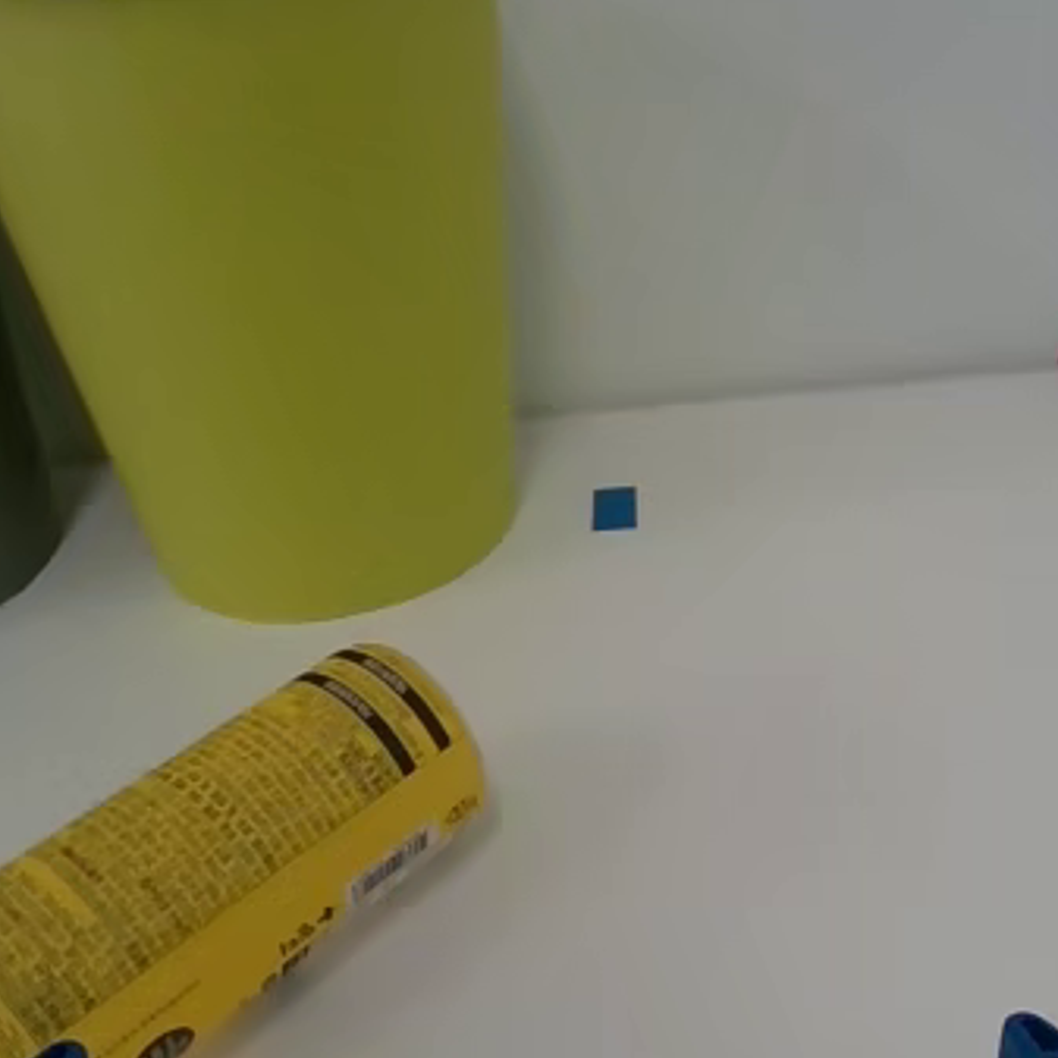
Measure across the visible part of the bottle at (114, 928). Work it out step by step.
Actual size ≈ 6.1 cm
Endpoints: (54, 835), (190, 1046)
Apparent size = √((190 − 54)² + (1046 − 835)²) = 251 px
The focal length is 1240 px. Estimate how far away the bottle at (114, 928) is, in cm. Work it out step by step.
Distance = focal length × actual size / apparent size = 1240 × 6.1 / 251 = 30.1 cm
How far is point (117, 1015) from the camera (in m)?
0.281
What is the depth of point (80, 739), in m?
0.443
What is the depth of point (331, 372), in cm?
42.4
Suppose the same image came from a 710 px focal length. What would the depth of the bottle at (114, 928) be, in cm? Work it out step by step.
Distance = focal length × actual size / apparent size = 710 × 6.1 / 251 = 17.3 cm
